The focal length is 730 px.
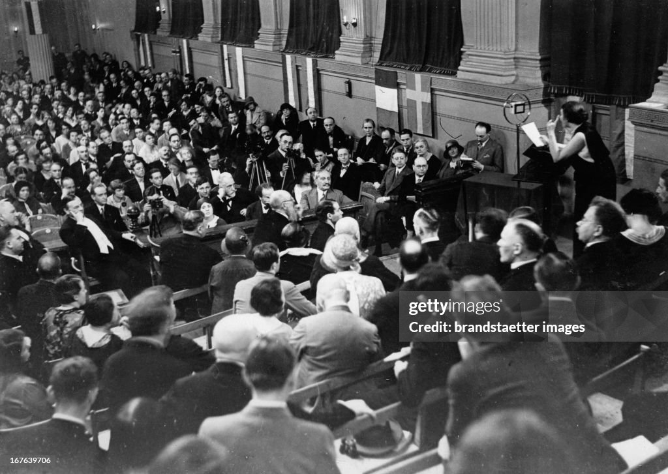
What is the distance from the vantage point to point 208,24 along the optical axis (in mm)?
15055

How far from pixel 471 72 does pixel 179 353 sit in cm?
565

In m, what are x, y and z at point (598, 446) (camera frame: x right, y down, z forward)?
(1.33, 1.05, 3.68)

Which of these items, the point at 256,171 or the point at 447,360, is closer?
the point at 447,360

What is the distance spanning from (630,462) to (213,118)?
8868mm

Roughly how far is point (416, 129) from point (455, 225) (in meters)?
3.26

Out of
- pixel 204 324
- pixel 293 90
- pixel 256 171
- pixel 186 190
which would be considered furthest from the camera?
pixel 293 90

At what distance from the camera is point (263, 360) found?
334cm

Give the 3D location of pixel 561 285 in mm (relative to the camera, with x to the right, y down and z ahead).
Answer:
(1365, 289, 4387)

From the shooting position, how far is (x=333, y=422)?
3.71 m

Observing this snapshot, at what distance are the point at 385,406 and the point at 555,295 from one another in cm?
125

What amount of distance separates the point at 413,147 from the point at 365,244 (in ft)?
5.72

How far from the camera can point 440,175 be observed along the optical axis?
7.70 meters

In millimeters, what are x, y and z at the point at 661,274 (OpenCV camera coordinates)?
(1889, 215, 4230)

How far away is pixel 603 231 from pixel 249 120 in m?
7.94

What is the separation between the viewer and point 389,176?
773cm

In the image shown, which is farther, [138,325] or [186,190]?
[186,190]

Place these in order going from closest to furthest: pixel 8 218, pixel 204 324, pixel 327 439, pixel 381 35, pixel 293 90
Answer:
pixel 327 439 → pixel 204 324 → pixel 8 218 → pixel 381 35 → pixel 293 90

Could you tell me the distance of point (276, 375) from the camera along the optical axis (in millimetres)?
3305

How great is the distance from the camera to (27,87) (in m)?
13.8

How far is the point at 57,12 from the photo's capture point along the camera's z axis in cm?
1930

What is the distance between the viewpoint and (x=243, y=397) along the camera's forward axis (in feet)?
11.9

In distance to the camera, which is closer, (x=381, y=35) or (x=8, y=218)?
(x=8, y=218)
